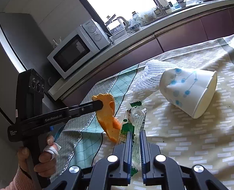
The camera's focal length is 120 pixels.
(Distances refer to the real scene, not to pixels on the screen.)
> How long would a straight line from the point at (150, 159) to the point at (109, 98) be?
roughly 15.2 cm
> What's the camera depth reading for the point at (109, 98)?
roughly 21.5 cm
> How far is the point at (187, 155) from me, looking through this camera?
roughly 11.4 cm
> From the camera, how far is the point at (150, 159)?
roughly 7.2 cm
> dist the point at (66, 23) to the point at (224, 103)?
roughly 134.3 cm
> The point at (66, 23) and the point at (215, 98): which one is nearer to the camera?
the point at (215, 98)
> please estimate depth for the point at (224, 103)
roughly 12.6 cm
